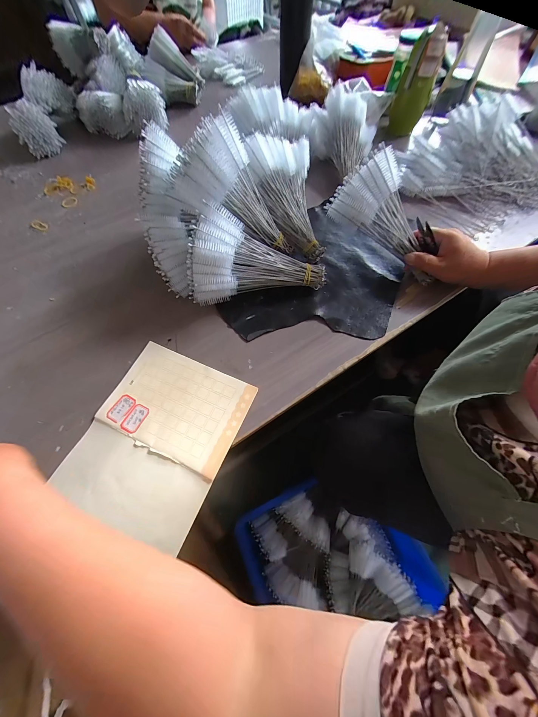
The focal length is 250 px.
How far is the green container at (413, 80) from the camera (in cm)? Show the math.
Edge pixels: (439, 22), (397, 137)
Real span ~ 29.3 cm
Span in pixels = sqrt((439 - 397)**2 + (137 - 22)**2) = 122 px
Depth = focal length * real span / span in pixels = 250 * 29.3 / 122 = 60.0 cm
